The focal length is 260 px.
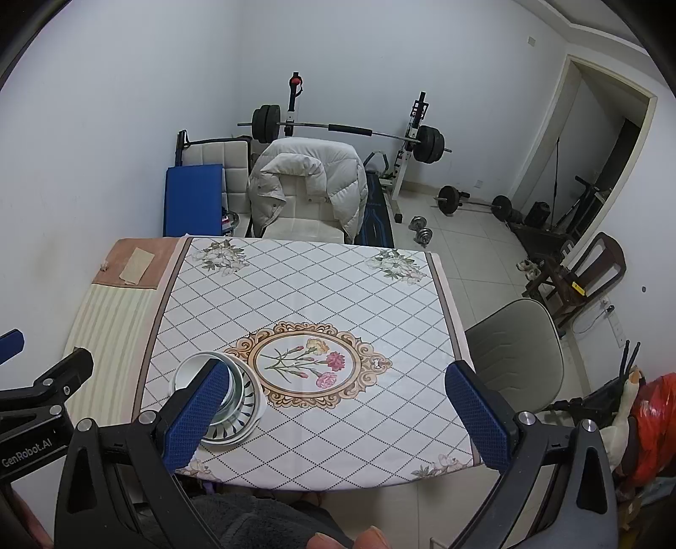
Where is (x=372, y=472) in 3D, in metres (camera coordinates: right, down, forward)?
(0.077, 0.387, 0.438)

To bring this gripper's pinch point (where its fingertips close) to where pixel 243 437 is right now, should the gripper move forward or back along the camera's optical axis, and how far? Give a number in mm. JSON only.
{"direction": "forward", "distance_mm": 292}

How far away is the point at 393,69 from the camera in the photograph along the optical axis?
5.131 feet

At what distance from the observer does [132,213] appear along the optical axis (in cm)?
78.4

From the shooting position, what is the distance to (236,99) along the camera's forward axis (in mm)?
1617

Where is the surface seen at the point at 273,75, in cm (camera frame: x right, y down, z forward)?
(-51.2, -174.7, 158.1)

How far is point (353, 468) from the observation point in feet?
1.445

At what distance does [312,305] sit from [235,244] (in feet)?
1.078

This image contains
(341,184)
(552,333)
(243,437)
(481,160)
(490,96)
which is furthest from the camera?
(481,160)

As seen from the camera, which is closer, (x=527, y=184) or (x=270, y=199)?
(x=270, y=199)

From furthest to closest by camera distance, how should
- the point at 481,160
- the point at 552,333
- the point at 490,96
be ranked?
the point at 481,160, the point at 490,96, the point at 552,333

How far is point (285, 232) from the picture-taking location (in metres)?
1.277

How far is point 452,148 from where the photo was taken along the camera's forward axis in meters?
2.144

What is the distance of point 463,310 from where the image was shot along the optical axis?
1657 millimetres

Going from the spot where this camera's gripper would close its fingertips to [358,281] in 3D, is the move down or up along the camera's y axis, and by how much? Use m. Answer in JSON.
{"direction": "up", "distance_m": 0.052}

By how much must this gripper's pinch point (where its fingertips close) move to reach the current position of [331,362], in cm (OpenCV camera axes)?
(-1.2, 13.9, 45.8)

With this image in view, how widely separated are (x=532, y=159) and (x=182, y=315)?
10.755ft

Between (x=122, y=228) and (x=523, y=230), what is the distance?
3.467 m

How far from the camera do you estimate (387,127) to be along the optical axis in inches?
79.24

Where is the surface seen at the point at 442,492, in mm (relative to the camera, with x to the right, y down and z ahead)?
(535, 1034, 917)

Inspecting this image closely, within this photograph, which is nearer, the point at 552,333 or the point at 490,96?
the point at 552,333

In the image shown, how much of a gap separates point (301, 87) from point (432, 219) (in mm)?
1631

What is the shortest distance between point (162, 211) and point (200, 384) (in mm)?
1282

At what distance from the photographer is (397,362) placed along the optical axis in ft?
1.992

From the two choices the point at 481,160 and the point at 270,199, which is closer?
the point at 270,199

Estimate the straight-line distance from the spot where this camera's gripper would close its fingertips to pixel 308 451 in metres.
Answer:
0.447

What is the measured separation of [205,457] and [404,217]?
2222 millimetres
